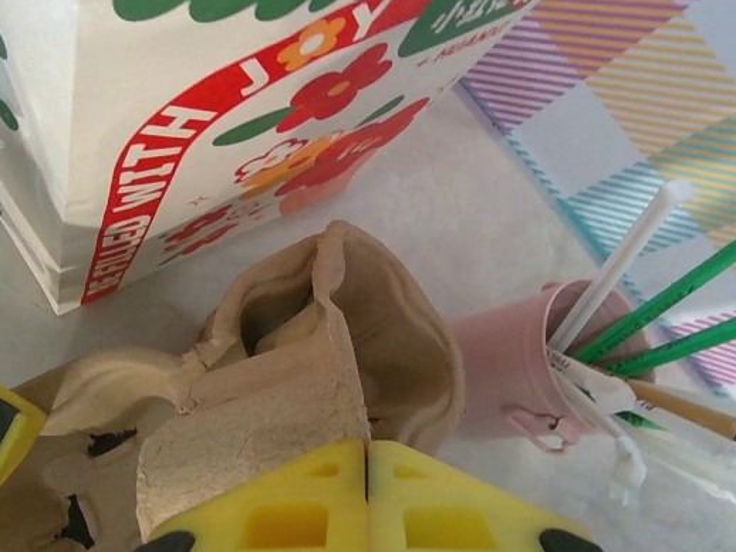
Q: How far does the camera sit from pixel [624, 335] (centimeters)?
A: 35 centimeters.
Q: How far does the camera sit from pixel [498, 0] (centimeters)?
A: 20 centimeters.
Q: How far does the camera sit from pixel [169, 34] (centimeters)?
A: 11 centimeters.
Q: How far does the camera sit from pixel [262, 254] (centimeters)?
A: 36 centimeters.
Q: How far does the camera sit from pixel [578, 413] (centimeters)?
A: 31 centimeters.
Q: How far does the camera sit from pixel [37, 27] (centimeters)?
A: 11 centimeters.
